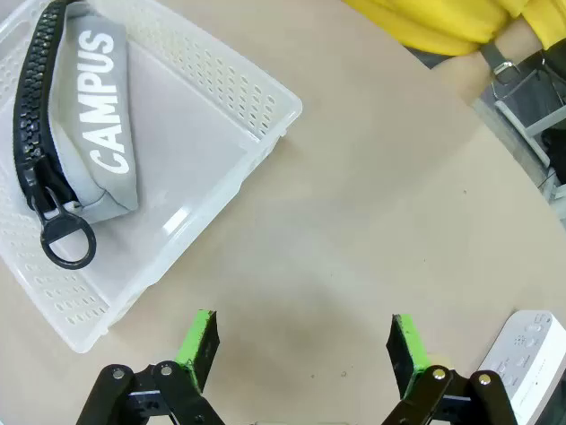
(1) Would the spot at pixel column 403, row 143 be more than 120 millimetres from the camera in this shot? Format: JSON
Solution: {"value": true}
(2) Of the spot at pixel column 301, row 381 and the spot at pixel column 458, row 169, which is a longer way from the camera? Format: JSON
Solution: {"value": "spot at pixel column 458, row 169"}
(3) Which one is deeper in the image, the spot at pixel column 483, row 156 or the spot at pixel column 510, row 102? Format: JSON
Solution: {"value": "spot at pixel column 510, row 102"}
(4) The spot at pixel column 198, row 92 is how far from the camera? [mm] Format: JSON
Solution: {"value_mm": 268}
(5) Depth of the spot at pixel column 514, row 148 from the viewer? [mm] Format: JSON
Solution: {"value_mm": 1232}
